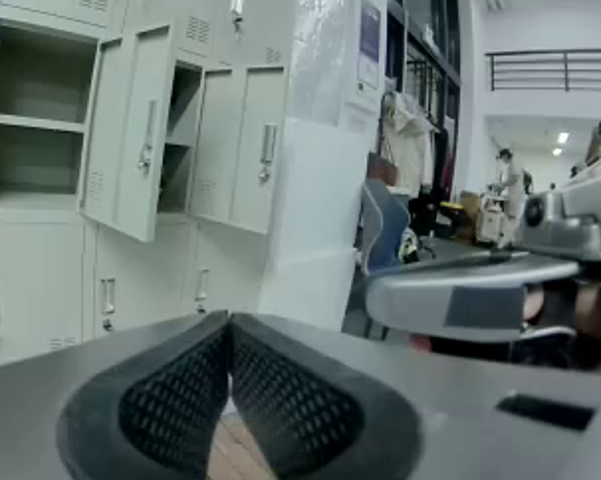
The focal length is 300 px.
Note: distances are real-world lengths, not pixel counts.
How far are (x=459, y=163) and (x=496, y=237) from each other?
1.568 m

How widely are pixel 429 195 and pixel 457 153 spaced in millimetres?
3227

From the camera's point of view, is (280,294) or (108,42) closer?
(108,42)

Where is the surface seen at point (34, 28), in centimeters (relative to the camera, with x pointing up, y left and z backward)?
(43.4, 55.9, -36.8)

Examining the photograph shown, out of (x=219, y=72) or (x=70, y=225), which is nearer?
(x=70, y=225)

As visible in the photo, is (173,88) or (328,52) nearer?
(173,88)

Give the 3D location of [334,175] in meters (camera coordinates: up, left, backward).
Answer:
(0.251, -0.138, -1.189)

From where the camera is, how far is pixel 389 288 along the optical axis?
0.157m

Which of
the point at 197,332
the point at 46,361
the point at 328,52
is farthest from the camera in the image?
the point at 328,52

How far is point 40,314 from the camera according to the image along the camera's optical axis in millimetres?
572

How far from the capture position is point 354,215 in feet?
4.494

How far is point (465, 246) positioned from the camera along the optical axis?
14.741 feet

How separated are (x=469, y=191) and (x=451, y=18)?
3.201 meters

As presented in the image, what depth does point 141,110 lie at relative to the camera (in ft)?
1.536

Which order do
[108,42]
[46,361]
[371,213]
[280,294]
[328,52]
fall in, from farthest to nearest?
[328,52], [371,213], [280,294], [108,42], [46,361]

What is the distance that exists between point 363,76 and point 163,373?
7.932ft

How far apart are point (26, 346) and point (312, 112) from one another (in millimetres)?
1765

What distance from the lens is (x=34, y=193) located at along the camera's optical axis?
63.5cm

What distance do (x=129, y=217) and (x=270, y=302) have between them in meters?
0.691

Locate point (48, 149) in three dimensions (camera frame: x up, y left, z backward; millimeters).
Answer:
(267, 834, -741)

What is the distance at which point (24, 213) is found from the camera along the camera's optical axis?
48.2cm

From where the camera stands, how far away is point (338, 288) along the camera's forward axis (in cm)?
139.9

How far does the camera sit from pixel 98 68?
494mm
